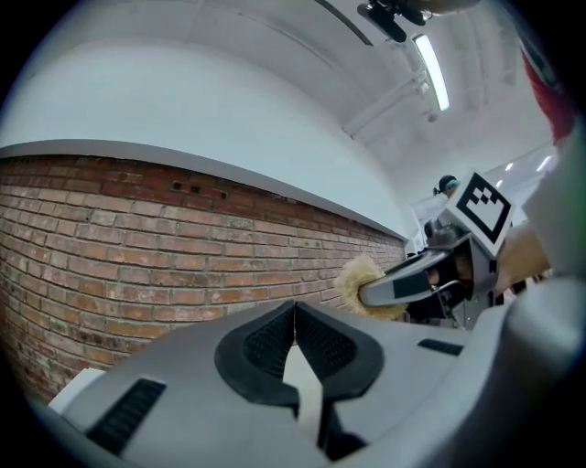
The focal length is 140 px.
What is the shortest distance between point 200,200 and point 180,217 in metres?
0.106

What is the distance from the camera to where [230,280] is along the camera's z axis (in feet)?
1.596

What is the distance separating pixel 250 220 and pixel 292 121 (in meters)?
0.848

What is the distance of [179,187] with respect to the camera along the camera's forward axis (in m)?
0.452

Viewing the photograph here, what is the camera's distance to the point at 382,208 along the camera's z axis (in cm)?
147.2

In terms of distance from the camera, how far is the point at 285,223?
726 mm

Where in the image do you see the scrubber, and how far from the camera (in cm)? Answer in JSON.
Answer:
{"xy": [358, 281], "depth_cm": 14.6}

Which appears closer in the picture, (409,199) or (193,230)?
(193,230)

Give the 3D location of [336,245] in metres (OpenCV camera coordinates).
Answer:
(0.305, 0.080, 0.942)

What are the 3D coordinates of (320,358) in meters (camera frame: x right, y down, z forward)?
(0.018, 0.081, 0.071)

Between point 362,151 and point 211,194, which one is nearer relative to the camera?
point 211,194

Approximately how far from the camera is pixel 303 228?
2.614 ft

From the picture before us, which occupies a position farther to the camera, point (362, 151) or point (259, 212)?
point (362, 151)

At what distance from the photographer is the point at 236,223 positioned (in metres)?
0.567

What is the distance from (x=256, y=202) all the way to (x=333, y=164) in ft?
2.422

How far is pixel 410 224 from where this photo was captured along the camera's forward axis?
232.8cm

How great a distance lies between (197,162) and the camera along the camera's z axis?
428 mm

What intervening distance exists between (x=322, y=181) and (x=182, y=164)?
28.83 inches
